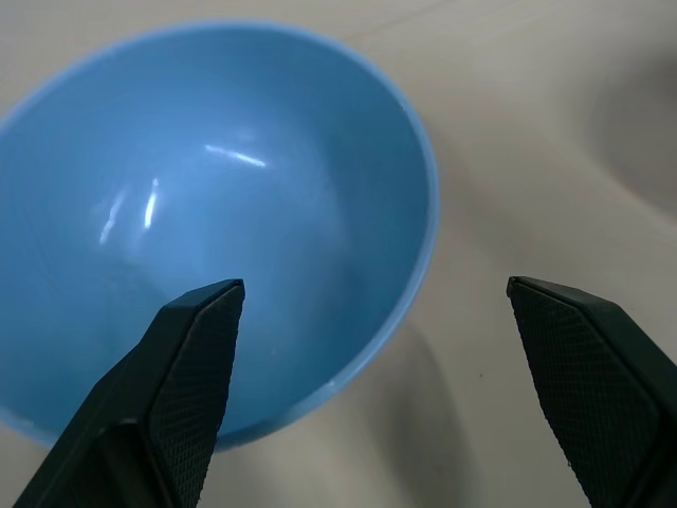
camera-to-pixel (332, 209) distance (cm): 16.4
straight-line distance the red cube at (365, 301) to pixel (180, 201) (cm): No red cube in view.
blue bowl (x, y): (213, 212)
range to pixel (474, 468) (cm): 12.5
